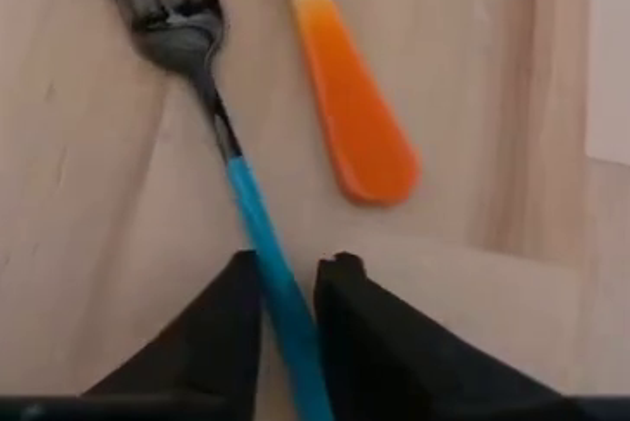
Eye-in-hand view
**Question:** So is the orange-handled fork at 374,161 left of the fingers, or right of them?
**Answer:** Right!

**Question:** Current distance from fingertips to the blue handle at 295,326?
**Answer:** About 15 millimetres.

